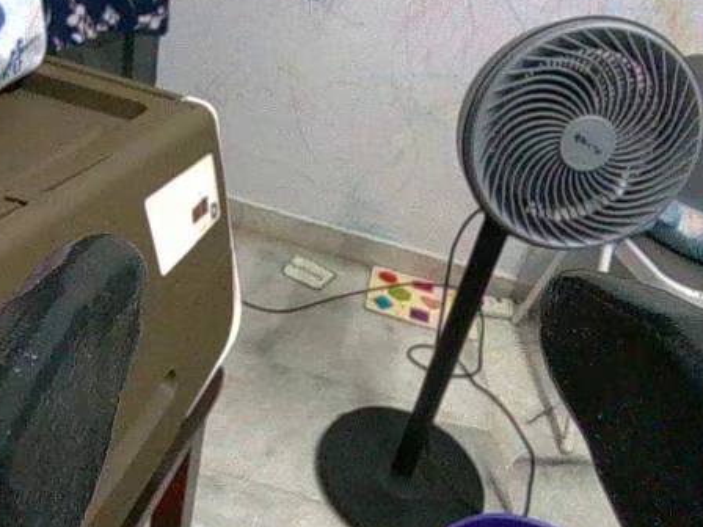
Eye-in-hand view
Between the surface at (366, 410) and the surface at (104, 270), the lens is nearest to the surface at (104, 270).
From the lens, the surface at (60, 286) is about 3 inches away.
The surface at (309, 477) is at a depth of 44 inches.
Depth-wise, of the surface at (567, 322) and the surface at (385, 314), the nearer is the surface at (567, 322).
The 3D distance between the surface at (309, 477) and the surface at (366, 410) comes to 7 inches.
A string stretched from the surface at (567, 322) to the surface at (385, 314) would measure 58 inches.
